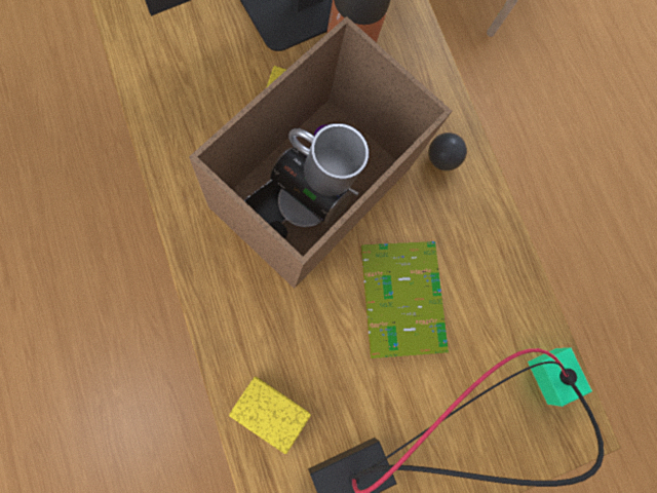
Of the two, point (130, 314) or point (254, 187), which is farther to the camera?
point (130, 314)

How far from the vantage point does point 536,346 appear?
87.5 centimetres

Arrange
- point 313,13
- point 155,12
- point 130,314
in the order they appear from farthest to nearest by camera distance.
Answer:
1. point 130,314
2. point 313,13
3. point 155,12

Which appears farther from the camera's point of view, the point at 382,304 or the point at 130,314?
the point at 130,314

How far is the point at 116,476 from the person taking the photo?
131.0 centimetres

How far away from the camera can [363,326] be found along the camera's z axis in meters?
0.848

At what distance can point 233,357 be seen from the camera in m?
0.814

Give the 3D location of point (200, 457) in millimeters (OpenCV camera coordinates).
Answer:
(-336, 554, 1342)

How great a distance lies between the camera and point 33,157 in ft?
4.796

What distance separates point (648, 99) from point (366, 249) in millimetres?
1443

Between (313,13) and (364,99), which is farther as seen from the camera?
(313,13)

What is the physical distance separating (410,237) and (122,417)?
0.940m

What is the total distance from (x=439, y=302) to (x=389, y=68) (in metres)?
0.386

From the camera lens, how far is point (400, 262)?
34.20 inches

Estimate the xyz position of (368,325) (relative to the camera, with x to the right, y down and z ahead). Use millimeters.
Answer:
(66, 130, 847)

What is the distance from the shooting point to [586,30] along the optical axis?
69.98 inches

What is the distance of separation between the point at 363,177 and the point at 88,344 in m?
0.930

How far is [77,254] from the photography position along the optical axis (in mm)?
1418

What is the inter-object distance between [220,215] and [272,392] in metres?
0.293

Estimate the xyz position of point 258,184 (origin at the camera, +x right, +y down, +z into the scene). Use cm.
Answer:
(-12.1, -10.7, 87.7)

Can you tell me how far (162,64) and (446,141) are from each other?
1.694 ft

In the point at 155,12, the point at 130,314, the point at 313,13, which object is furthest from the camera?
the point at 130,314

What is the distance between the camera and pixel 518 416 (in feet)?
2.774
